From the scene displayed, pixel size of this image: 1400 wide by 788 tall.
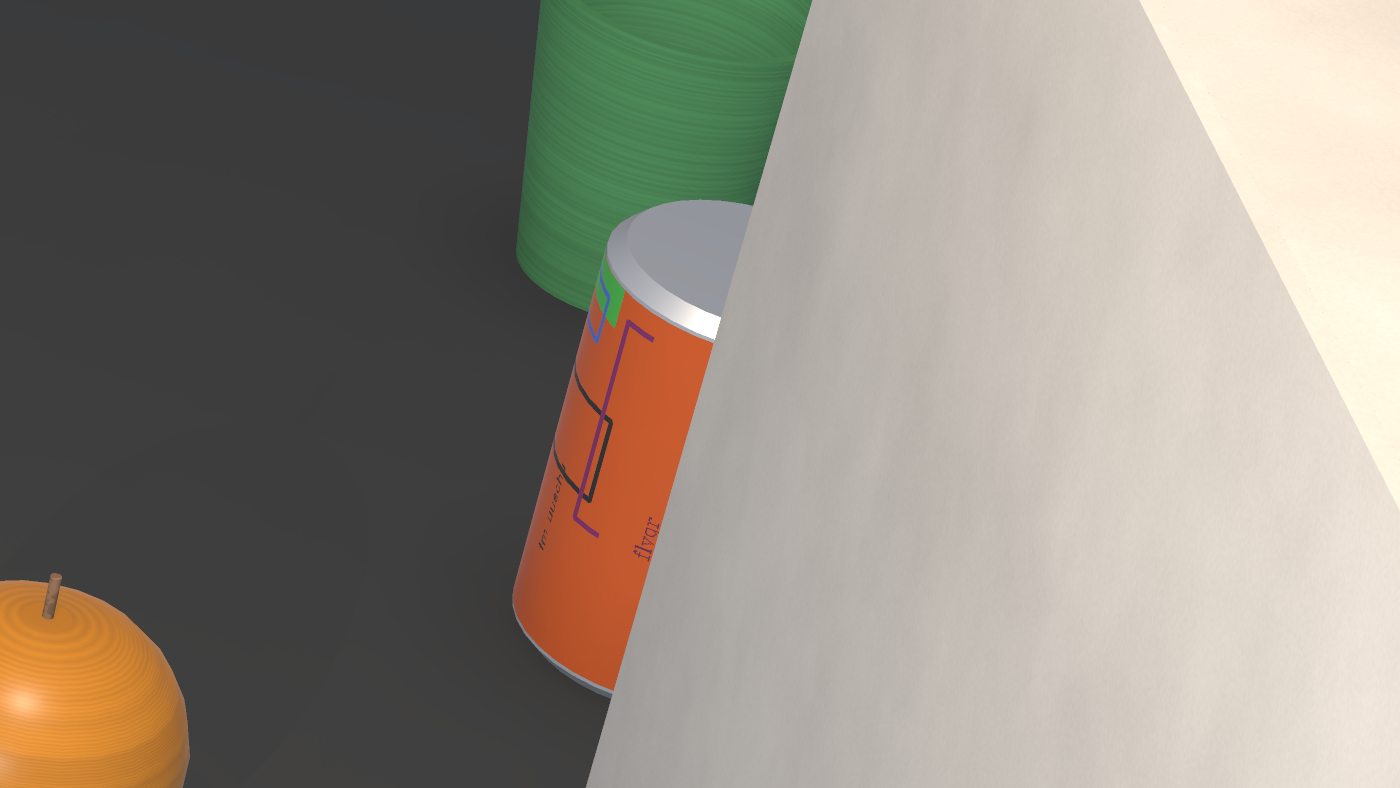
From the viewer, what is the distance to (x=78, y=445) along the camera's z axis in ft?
3.642

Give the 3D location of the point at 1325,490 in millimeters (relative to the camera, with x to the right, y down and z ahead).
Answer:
(85, 13, 584)

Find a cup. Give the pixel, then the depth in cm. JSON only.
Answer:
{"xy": [644, 119], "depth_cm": 120.6}

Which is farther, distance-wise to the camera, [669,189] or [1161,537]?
[669,189]

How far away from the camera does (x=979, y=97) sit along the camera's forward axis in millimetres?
770

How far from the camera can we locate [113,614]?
0.928m

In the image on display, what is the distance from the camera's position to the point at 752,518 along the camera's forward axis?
88.1 centimetres

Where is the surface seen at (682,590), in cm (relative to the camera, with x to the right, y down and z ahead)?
(-0.4, 4.2, 93.0)

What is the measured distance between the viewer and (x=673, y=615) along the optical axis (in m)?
0.934

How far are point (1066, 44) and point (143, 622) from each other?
1.290 feet

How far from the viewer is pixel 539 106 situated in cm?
123.2

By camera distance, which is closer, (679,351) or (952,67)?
(952,67)

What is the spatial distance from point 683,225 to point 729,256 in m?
0.016

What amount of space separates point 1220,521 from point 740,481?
0.926ft

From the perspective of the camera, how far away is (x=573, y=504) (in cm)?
105.4

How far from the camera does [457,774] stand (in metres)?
1.023

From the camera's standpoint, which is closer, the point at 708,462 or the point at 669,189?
the point at 708,462

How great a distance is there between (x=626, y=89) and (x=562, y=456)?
176mm
